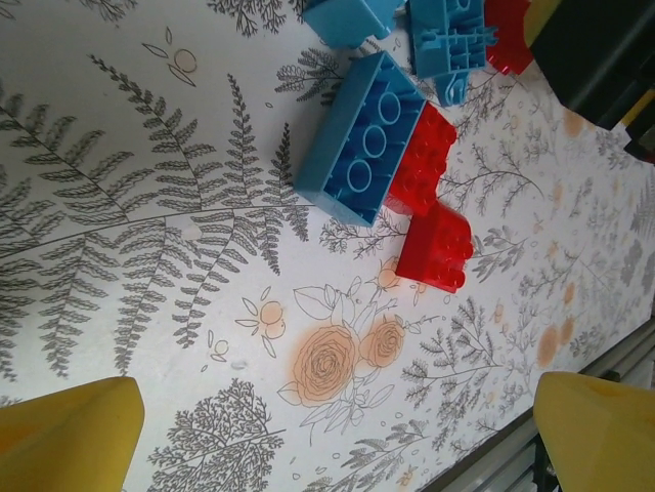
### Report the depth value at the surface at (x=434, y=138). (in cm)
18.5 cm.

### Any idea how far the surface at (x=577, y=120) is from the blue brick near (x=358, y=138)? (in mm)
268 mm.

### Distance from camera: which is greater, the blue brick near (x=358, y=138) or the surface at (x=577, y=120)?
The surface at (x=577, y=120).

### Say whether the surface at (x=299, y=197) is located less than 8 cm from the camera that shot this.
Nope.

